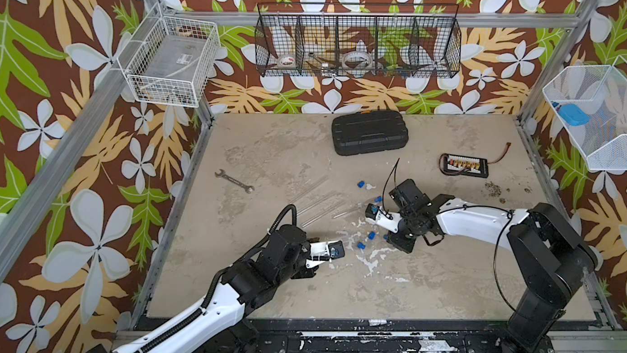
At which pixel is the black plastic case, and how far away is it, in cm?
(364, 131), 110.2 cm
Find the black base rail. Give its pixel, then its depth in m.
(366, 345), 0.768 m
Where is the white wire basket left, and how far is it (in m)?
(169, 58), 0.870 m
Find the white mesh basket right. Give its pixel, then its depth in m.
(619, 123), 0.826 m
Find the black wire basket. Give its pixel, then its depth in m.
(316, 40), 1.018 m
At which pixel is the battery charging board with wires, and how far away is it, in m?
(450, 163), 1.079 m
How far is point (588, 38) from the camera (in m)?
0.942
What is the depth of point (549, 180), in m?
1.118
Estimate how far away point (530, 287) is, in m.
0.510
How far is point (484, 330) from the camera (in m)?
0.801
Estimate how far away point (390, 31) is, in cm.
96.2
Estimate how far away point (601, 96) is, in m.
0.888
